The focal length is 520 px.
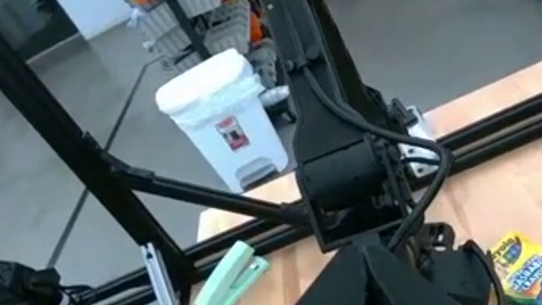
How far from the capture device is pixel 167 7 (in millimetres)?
2640

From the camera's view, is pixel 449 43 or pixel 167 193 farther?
pixel 449 43

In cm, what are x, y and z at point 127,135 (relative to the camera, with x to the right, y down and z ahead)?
(-105.1, -11.8, 391.2)

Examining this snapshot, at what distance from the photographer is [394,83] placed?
275.1 centimetres

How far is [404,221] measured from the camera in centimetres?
38.6

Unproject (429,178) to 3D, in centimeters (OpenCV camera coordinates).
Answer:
(23.1, 3.8, 73.1)

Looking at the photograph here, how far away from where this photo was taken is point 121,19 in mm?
5962

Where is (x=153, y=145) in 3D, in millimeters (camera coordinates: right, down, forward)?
(-785, -43, 3548)

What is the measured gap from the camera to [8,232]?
11.480 ft

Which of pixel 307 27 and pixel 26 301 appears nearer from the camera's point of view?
pixel 307 27

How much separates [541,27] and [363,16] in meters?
1.422

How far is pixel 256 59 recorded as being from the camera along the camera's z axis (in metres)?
3.180

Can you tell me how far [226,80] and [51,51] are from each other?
484.1 centimetres

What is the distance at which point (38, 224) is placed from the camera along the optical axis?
3373 mm

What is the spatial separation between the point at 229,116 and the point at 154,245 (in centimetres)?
161.7

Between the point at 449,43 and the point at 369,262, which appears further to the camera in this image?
the point at 449,43

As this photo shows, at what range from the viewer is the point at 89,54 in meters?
6.014

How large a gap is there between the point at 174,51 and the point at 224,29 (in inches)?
12.01

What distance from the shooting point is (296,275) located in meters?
0.726

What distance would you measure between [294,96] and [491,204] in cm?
37.0

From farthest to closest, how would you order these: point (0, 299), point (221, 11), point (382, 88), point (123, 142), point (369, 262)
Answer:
point (123, 142) → point (221, 11) → point (382, 88) → point (0, 299) → point (369, 262)

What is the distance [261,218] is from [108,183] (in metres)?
0.218

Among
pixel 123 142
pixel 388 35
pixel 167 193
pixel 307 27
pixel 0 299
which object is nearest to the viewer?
pixel 307 27
